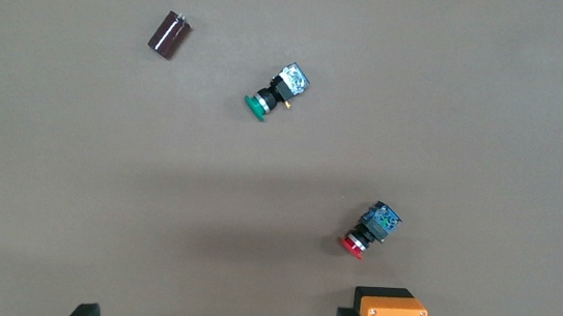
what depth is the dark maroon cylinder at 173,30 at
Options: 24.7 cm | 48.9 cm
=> 48.9 cm
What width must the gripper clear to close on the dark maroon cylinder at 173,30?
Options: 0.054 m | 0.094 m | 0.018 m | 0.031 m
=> 0.031 m
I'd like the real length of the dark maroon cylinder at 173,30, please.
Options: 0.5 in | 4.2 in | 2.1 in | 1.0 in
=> 2.1 in
